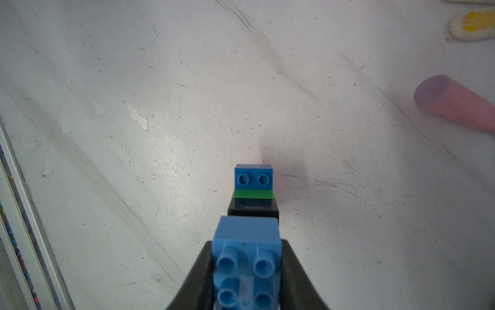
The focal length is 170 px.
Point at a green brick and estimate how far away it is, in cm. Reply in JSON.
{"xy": [262, 194], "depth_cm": 13.6}
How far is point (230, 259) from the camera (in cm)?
7.7
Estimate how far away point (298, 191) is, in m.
0.200
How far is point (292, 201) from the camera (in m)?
0.201
